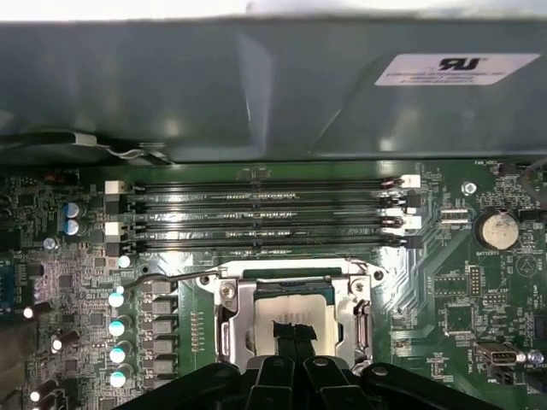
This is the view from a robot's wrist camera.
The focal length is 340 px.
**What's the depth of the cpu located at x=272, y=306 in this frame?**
The camera is 177 millimeters from the cpu located at x=272, y=306.

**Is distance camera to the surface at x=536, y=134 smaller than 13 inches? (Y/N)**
Y

